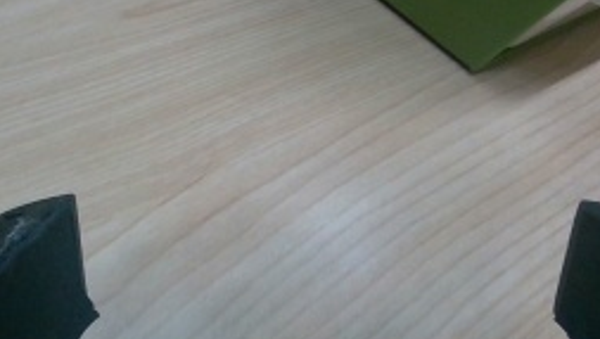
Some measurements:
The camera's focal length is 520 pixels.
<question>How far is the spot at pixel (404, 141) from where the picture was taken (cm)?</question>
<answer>Depth: 17.9 centimetres.</answer>
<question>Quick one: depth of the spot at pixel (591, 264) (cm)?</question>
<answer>8.1 centimetres from the camera.</answer>
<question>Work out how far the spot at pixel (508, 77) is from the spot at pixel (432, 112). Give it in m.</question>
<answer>It comes to 0.039 metres.</answer>
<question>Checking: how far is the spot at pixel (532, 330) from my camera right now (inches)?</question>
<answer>Approximately 5.4 inches.</answer>
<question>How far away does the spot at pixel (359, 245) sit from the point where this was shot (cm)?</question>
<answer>15.1 centimetres.</answer>
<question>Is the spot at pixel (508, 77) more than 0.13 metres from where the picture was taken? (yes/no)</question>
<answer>yes</answer>
